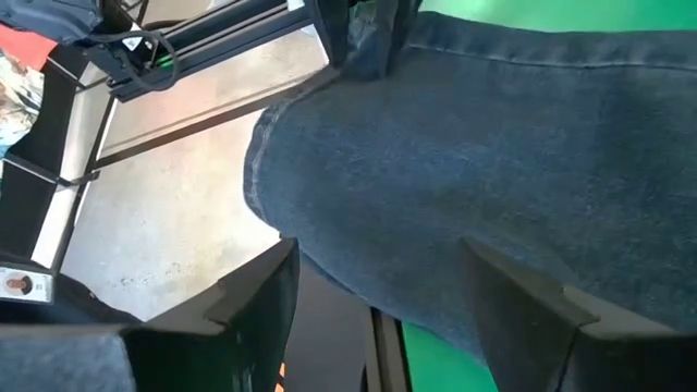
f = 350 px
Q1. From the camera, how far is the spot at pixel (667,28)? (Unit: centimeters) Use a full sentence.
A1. Measured from the camera, the spot at pixel (667,28) is 21.2 centimeters away.

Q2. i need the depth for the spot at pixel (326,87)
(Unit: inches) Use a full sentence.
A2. Along the camera's viewing axis, the spot at pixel (326,87) is 10.1 inches out.

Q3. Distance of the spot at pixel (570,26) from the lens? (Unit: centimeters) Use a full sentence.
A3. From the lens, the spot at pixel (570,26) is about 24.0 centimeters away.

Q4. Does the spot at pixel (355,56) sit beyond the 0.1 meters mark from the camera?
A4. yes

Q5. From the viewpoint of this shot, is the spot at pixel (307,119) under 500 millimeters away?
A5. yes

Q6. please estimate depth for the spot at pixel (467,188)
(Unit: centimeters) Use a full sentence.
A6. In camera coordinates, the spot at pixel (467,188) has a depth of 19.9 centimeters.

